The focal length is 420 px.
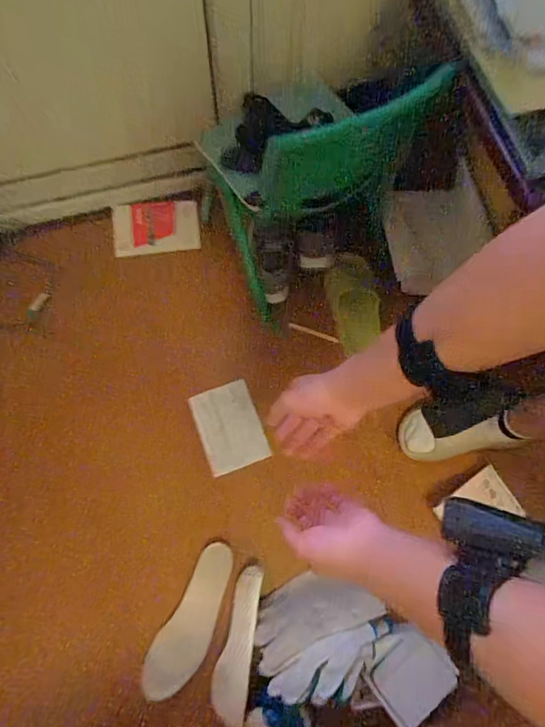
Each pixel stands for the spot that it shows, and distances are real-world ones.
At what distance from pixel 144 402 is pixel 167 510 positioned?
0.24 m

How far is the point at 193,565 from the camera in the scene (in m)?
0.81

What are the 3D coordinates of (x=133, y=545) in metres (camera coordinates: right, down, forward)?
(-0.271, 0.357, 0.819)

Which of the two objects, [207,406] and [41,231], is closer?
[207,406]

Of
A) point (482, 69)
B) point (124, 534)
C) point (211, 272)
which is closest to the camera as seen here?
point (482, 69)

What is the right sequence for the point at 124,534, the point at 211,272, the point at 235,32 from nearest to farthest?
the point at 235,32, the point at 124,534, the point at 211,272

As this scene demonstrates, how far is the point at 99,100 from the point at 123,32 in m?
0.14

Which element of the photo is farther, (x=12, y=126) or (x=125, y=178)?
(x=125, y=178)

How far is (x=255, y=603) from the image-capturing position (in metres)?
0.76

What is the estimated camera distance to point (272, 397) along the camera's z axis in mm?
940

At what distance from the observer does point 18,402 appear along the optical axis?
925 mm

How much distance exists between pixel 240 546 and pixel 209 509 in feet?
0.31

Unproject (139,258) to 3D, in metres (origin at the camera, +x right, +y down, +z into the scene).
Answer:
(-0.324, -0.257, 1.022)

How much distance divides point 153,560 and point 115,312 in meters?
0.57

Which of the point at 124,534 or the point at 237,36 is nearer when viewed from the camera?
the point at 237,36

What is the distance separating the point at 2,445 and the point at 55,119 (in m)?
0.68

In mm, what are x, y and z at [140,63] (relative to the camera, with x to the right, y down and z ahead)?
(-246, -559, 781)

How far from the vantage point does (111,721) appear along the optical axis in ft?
2.15

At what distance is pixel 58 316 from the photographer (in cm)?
98.5

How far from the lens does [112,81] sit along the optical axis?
0.81 metres

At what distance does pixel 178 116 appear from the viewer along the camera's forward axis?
2.911ft

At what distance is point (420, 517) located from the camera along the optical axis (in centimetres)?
83.7

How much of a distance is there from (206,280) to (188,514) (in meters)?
0.52
